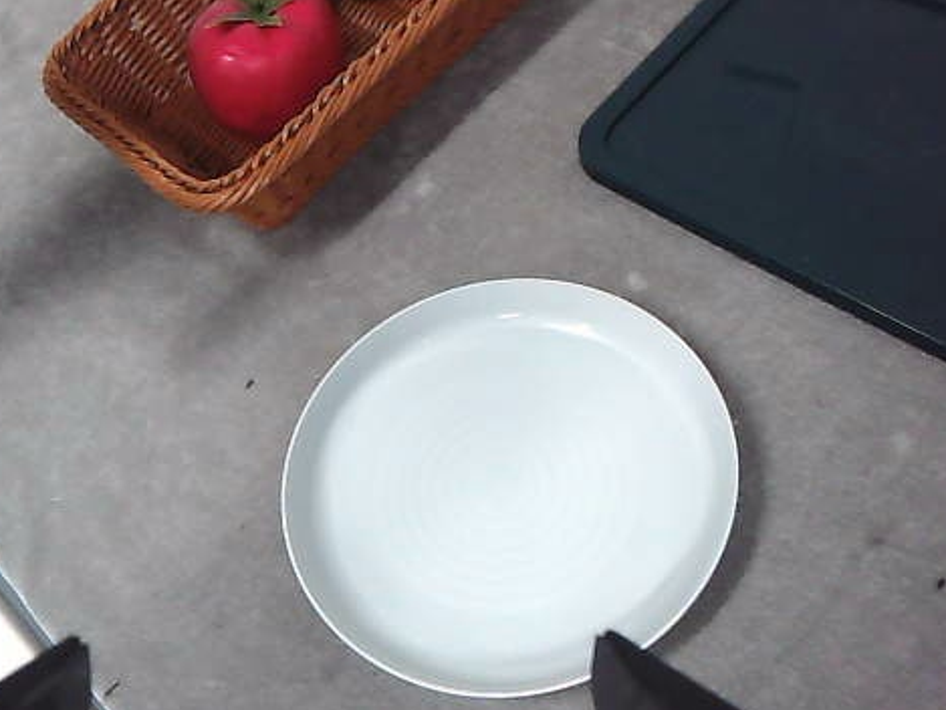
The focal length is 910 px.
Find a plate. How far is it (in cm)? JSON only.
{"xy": [511, 485], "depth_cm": 38.4}
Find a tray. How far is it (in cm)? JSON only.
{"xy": [809, 144], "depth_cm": 40.5}
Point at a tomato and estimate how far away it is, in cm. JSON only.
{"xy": [267, 57], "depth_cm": 46.8}
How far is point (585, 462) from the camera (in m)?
0.377
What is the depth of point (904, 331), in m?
0.356
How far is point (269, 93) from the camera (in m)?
0.476
